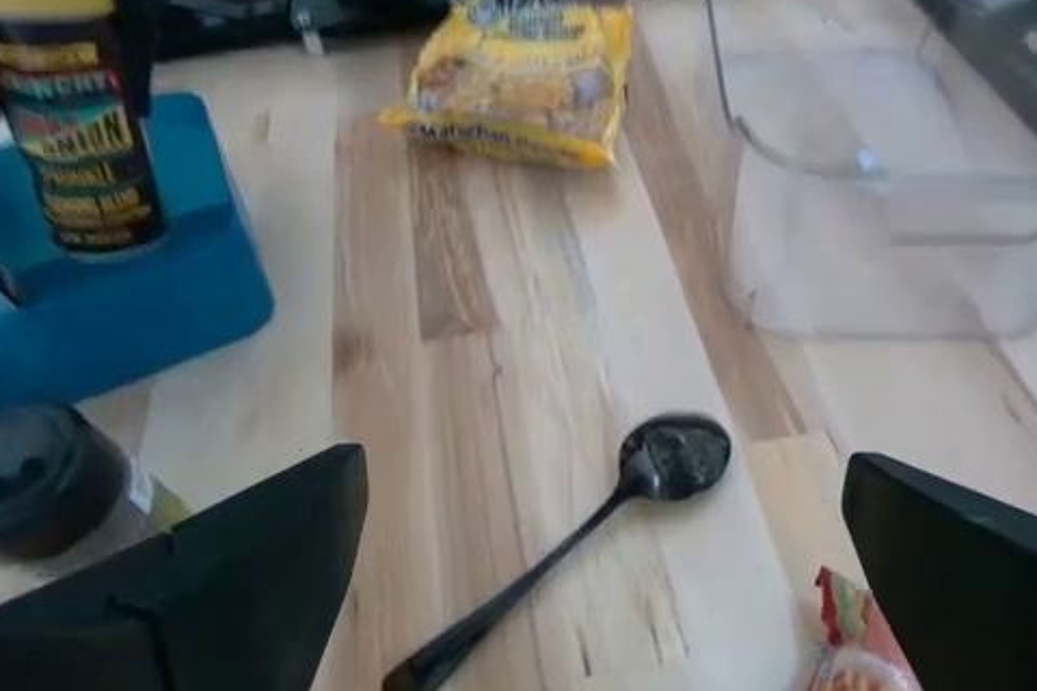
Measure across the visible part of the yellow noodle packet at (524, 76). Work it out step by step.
True span ≈ 12.6 cm
Endpoints: (418, 63), (624, 90)
Span in the image = √((624 − 418)² + (90 − 63)²) = 208 px
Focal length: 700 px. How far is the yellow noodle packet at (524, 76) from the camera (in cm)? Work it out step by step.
Distance = focal length × true span ÷ span in the image = 700 × 12.6 ÷ 208 = 42.4 cm
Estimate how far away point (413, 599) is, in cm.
27.0
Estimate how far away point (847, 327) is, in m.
0.318
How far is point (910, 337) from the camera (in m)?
0.322
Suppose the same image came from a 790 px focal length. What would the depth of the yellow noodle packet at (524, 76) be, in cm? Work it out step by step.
Distance = focal length × true span ÷ span in the image = 790 × 12.6 ÷ 208 = 47.9 cm
